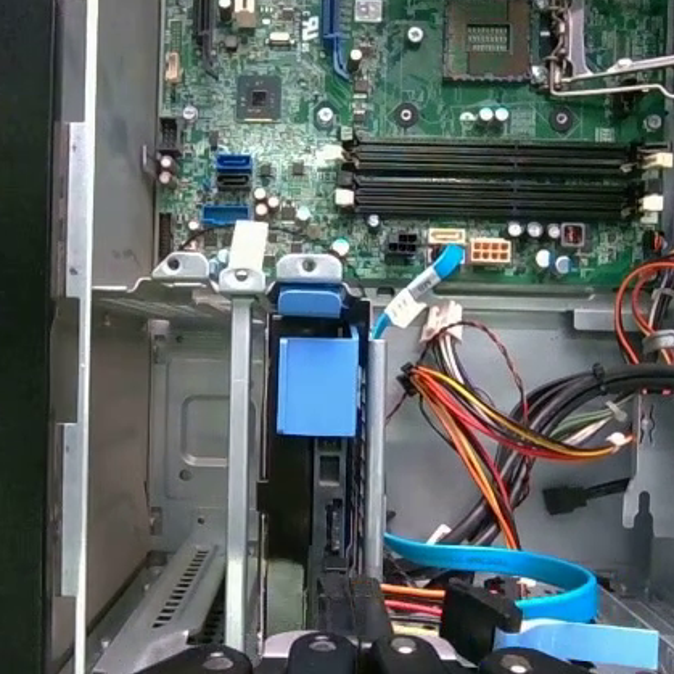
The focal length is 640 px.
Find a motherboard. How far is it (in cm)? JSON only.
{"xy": [367, 110], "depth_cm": 31.3}
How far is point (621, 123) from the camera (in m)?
0.31
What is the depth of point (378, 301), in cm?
32.4
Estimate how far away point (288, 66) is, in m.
0.31
